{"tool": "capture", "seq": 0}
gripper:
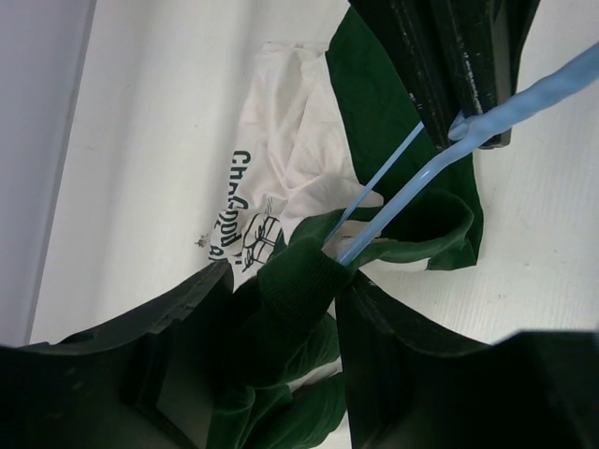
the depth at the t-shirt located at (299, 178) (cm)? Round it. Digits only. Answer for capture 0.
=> 35
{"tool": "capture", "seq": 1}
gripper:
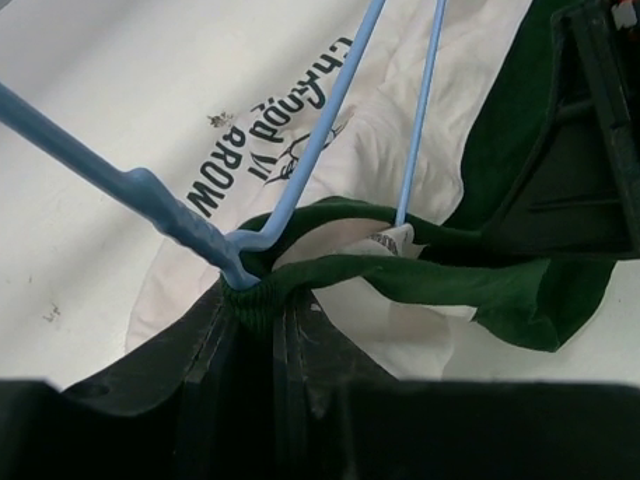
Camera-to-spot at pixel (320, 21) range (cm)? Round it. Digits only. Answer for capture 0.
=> 39
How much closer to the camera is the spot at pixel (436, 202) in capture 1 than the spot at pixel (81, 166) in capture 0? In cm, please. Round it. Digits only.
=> 18
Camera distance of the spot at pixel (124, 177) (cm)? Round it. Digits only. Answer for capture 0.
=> 48
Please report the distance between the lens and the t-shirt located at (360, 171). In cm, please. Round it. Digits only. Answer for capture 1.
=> 28
